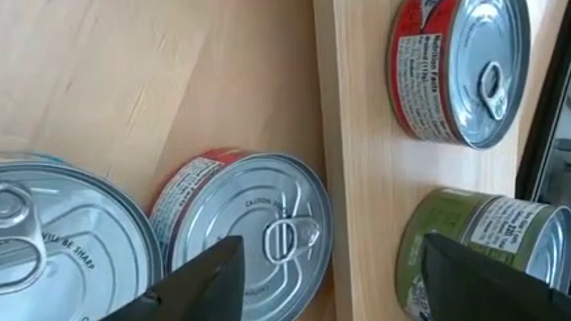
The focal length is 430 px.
distance left right from fingers to the green-labelled tin at pixel (519, 229) in m? Tell me briefly.
0.102 m right.
